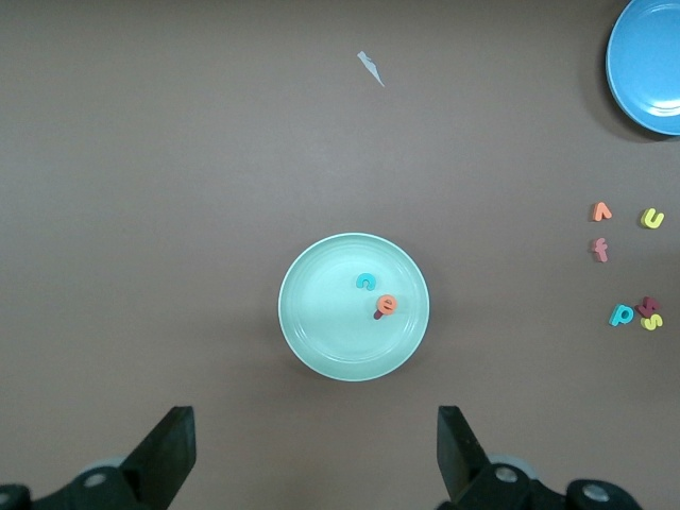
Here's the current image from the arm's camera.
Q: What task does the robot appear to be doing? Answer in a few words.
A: Sorting small letters onto plates
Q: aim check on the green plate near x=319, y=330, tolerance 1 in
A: No.
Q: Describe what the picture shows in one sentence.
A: Seen from above, two dark gripper fingers reach over a grayish-brown surface with a mint green plate holding a few small letter-shaped pieces, a blue plate in the corner, more colorful letters on the right and a small pale scrap near the top.
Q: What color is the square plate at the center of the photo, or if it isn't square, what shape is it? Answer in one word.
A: Round
